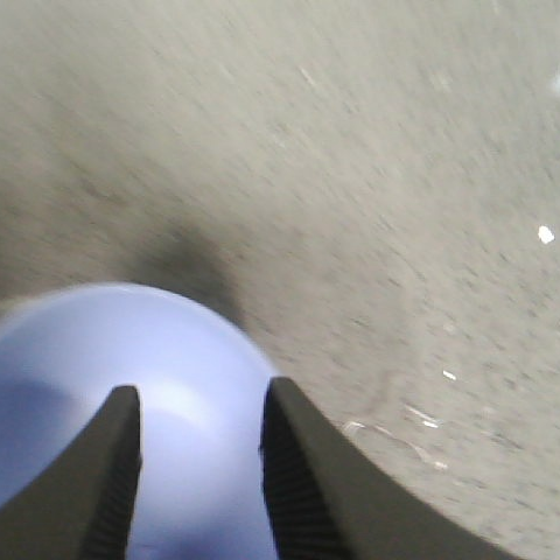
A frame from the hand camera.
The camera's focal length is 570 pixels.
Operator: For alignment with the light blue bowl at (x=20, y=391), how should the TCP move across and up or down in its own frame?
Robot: 7.9 cm to the left, 6.6 cm down
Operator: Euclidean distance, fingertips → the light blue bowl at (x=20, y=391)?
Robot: Roughly 15.5 cm
